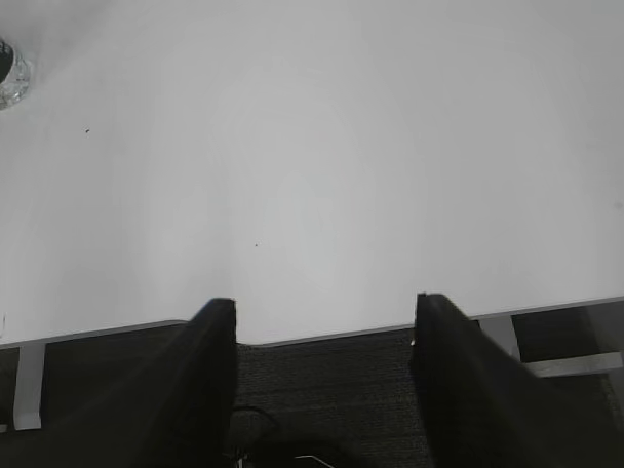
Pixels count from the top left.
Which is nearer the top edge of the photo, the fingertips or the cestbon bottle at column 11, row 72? the cestbon bottle at column 11, row 72
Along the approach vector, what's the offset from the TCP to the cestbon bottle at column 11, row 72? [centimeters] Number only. 31.4
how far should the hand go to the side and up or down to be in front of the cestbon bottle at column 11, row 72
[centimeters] 23.7 left / 2.0 up
